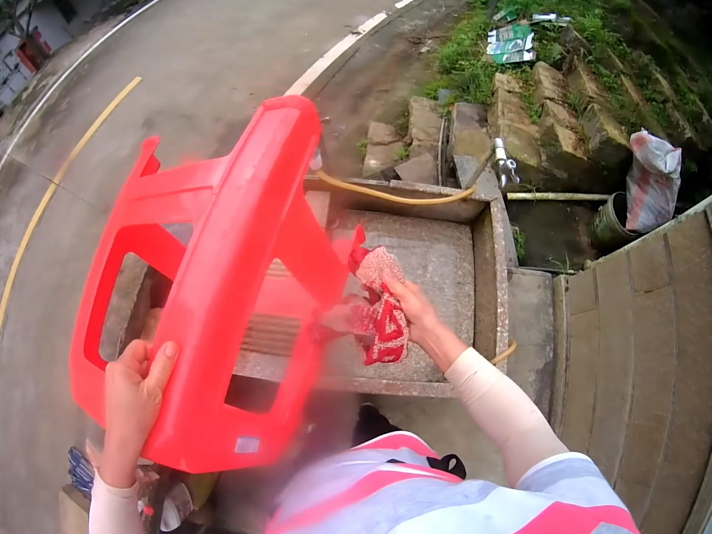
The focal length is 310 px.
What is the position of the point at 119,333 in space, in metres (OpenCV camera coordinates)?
(-0.636, 0.178, 0.651)

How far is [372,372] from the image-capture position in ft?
2.72

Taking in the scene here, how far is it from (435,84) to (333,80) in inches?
37.43

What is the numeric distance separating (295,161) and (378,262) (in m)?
0.20

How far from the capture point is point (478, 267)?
0.98m

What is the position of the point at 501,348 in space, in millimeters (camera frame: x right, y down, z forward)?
(393, 213, 748)

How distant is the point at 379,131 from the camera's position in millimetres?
2283

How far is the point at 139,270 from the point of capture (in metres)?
0.70

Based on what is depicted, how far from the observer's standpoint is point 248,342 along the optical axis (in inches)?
28.95

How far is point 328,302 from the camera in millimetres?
471

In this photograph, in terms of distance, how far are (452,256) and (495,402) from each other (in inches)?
27.95

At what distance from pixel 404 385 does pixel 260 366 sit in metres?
0.35

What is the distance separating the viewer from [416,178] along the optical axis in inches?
77.66

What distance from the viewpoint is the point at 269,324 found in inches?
30.83

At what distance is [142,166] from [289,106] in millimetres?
275

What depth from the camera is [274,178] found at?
33.6 centimetres

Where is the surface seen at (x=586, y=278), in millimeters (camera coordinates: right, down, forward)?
(1098, 43, 1177)
